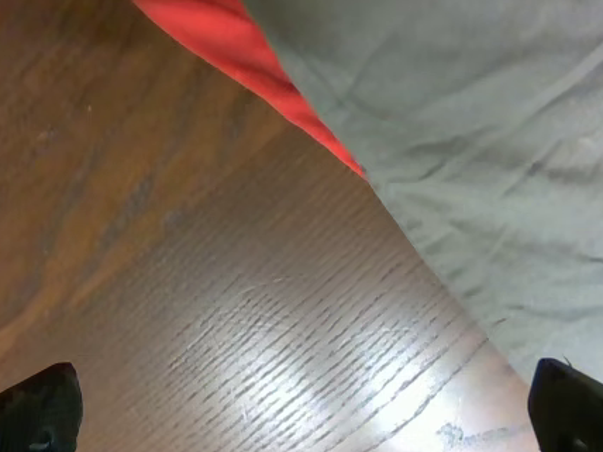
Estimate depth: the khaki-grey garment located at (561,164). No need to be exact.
202 mm
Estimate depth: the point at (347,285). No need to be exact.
224 mm
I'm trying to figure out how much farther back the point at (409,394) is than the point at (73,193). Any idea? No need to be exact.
36 mm
